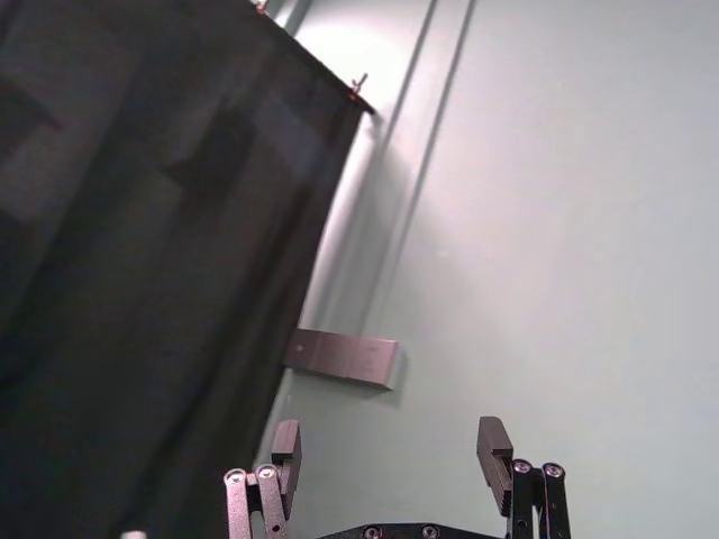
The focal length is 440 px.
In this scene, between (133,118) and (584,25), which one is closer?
(133,118)

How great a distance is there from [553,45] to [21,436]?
126.5cm

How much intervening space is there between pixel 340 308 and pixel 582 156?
570 mm

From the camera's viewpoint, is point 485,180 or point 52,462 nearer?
point 52,462

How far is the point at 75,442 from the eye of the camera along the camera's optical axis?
0.714 m

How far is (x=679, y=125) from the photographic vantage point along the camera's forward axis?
0.768 m

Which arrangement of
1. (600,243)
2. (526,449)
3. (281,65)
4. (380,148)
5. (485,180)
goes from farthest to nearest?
(380,148) > (281,65) > (485,180) > (600,243) > (526,449)

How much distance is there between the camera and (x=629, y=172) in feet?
2.548

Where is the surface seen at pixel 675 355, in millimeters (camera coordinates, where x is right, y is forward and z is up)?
(454, 628, -122)

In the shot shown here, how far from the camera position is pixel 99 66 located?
2.445 feet

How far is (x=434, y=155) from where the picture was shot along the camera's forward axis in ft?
3.365

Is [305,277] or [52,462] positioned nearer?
[52,462]

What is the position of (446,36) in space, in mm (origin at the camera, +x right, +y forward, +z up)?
(231, 1158, 617)

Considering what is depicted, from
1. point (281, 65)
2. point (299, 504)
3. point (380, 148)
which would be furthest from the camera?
point (380, 148)

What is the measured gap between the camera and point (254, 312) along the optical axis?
3.044 feet

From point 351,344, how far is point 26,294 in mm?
543

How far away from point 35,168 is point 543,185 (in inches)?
34.52

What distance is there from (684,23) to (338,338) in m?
0.914

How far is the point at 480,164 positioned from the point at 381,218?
0.246 meters

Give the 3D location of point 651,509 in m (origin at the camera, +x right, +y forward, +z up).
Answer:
(0.377, 0.566, -0.308)

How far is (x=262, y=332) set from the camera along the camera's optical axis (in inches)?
36.69

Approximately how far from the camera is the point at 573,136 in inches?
34.01

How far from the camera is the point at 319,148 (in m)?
1.056
